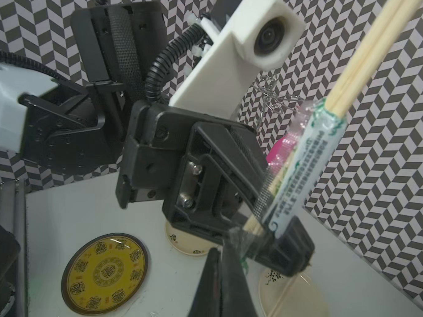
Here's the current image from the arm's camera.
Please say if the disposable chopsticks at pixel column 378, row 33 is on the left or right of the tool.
right
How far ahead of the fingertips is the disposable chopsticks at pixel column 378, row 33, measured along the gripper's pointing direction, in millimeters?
about 18 millimeters
